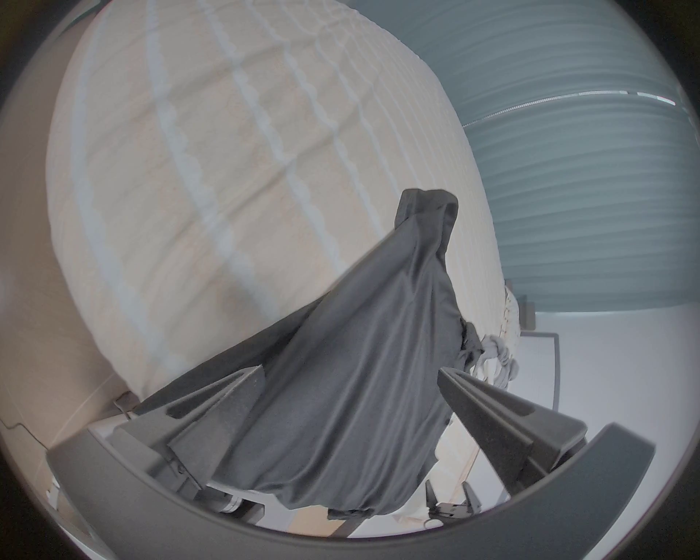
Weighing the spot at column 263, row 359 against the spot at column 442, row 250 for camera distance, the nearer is the spot at column 263, row 359.
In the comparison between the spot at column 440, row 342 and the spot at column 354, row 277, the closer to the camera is the spot at column 354, row 277.
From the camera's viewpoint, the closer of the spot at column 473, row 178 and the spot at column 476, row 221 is the spot at column 476, row 221.
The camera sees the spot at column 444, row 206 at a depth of 22.7 cm.
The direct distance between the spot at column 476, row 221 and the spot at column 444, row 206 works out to 51.7 cm.
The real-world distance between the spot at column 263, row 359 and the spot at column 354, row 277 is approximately 10.3 cm.
